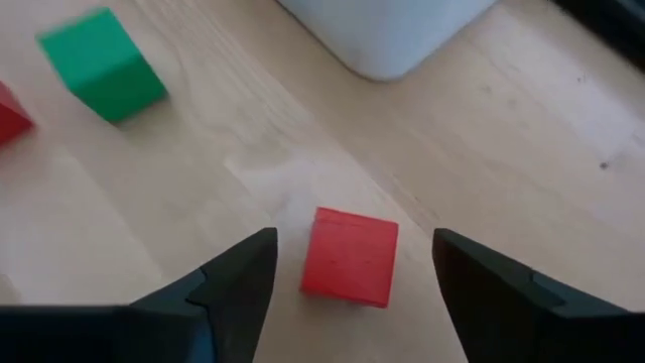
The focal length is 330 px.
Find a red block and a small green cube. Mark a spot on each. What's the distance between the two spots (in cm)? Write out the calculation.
Red block: at (353, 245), depth ~ 11.3 cm
Small green cube: at (104, 70), depth ~ 12.6 cm
Difference across the image ~ 11.6 cm
Depth difference = 12.6 - 11.3 = 1.3 cm
Distance = sqrt(difference across the image**2 + depth difference**2) = sqrt(11.6**2 + 1.3**2) = 11.7 cm
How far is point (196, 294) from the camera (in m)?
0.062
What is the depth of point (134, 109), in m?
0.148
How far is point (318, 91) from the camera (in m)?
0.164
